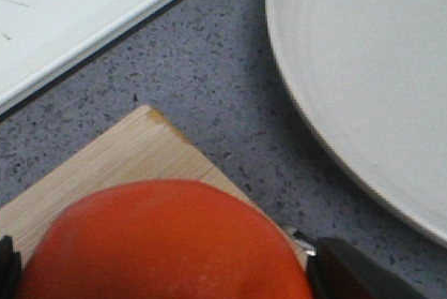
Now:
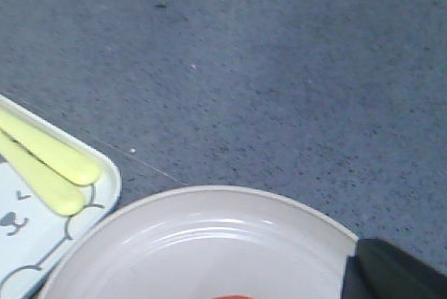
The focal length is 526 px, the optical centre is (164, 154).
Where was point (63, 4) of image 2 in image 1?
out of view
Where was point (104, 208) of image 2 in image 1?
out of view
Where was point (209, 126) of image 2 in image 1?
out of view
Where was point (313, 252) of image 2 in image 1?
out of view
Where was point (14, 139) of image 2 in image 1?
out of view
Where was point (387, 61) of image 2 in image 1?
out of view
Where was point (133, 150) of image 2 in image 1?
out of view
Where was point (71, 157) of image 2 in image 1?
out of view
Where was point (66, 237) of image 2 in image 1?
out of view
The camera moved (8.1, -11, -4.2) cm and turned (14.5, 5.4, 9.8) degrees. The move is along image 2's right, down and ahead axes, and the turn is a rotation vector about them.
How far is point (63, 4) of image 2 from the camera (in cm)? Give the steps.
In image 1: out of view, so can't triangulate
Depth ≈ 49.3 cm
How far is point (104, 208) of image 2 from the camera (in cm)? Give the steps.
In image 1: out of view, so can't triangulate
Depth ≈ 32.3 cm
